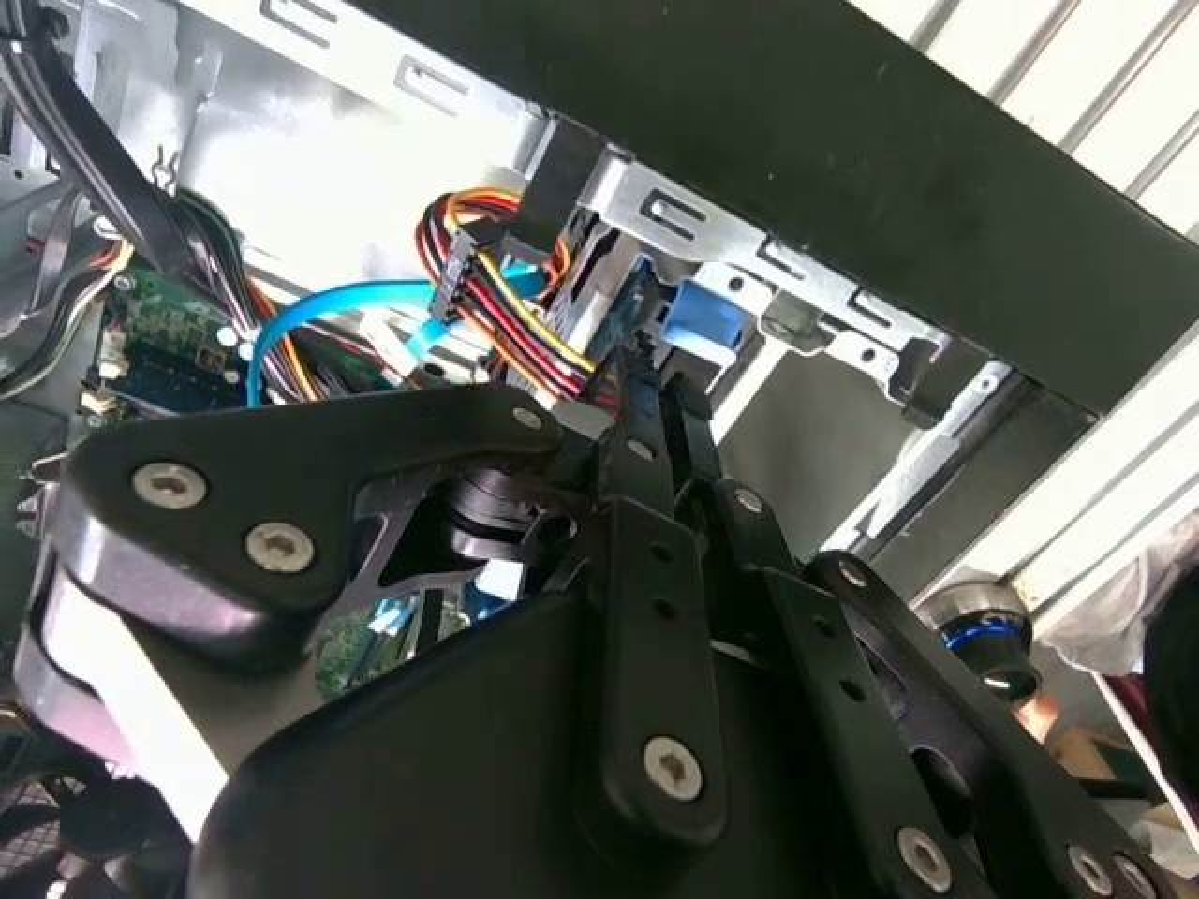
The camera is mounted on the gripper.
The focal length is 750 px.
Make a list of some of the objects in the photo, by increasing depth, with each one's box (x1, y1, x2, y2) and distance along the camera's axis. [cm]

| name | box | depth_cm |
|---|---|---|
| black cable | [0, 0, 193, 279] | 15.4 |
| multicolored wire bundle | [416, 187, 596, 399] | 15.5 |
| blue flat cable | [247, 270, 543, 406] | 19.0 |
| black cable | [24, 189, 84, 318] | 21.8 |
| blue flat cable | [405, 318, 463, 361] | 25.1 |
| multicolored wire bundle | [178, 191, 377, 403] | 25.7 |
| multicolored wire bundle | [0, 240, 133, 401] | 29.1 |
| green circuit board | [124, 268, 232, 375] | 30.0 |
| black cylindrical camera | [916, 584, 1040, 708] | 41.8 |

